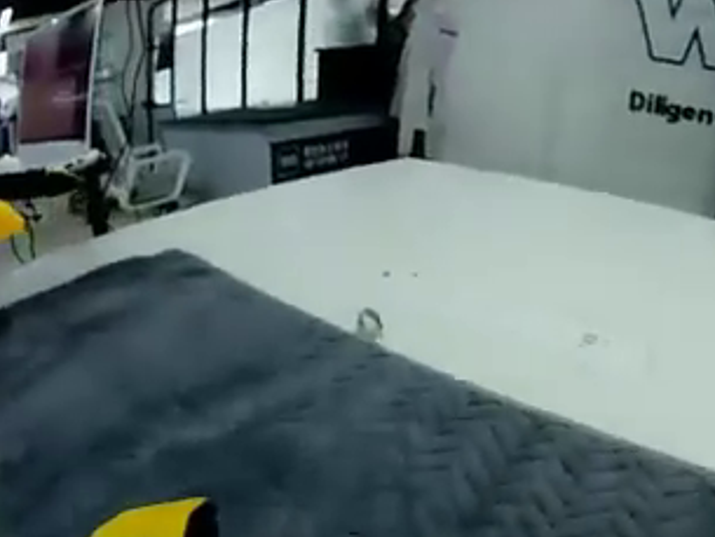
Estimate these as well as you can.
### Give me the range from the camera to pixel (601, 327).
Around 0.409 metres.

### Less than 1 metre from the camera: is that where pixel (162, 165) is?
No.

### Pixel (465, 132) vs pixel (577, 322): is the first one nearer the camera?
No.

